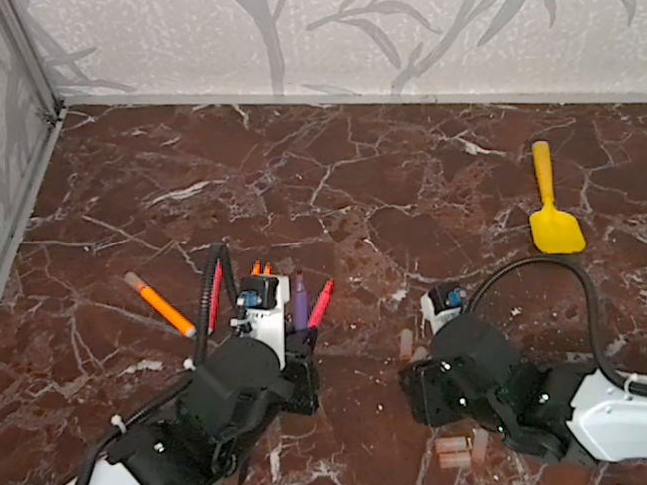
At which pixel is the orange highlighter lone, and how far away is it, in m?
(181, 323), 0.967 m
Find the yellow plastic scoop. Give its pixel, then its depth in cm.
(554, 231), 106.1 cm
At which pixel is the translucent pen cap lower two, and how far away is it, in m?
(454, 450), 0.870 m
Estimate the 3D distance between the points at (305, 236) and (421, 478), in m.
0.37
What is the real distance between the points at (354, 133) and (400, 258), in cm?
25.6
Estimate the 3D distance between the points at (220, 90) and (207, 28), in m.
0.14
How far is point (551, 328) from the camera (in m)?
0.97
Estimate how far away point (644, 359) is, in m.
0.95
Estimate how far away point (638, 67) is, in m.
1.25
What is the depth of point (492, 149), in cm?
117.6
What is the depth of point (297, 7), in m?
1.14
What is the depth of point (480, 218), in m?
1.09
